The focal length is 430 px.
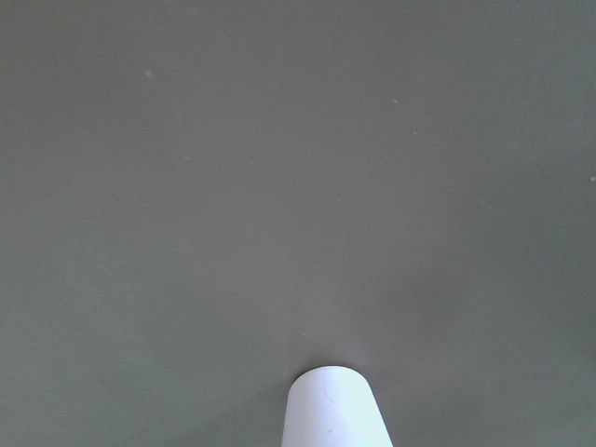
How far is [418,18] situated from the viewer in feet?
0.531

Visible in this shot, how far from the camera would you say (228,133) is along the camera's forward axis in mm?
182

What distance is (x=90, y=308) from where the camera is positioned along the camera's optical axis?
9.15 inches

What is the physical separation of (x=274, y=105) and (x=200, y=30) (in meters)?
0.039

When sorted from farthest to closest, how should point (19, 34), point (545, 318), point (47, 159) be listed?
point (545, 318), point (47, 159), point (19, 34)

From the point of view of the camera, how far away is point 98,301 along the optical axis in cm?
23.0

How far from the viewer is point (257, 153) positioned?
0.616ft

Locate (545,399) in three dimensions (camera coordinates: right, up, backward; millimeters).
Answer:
(173, -122, -303)

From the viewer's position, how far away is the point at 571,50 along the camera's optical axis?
0.561 feet

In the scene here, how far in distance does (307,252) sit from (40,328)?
0.506 feet

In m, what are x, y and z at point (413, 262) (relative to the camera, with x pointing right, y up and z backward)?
(0.060, -0.019, -0.226)

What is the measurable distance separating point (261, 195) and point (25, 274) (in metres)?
0.127

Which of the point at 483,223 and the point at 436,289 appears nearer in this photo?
the point at 483,223

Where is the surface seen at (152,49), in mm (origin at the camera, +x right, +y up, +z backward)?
(-55, 66, -163)

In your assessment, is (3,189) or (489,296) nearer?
(3,189)

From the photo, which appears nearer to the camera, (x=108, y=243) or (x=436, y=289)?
(x=108, y=243)

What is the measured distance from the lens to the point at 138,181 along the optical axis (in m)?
0.192

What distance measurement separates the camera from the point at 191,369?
26.5cm

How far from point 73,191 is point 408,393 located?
236 millimetres

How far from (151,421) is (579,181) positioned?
0.959ft

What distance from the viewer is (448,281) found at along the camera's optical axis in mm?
235

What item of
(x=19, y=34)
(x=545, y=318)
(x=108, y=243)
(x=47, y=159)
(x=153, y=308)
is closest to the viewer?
(x=19, y=34)

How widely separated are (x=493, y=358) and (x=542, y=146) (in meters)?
0.144
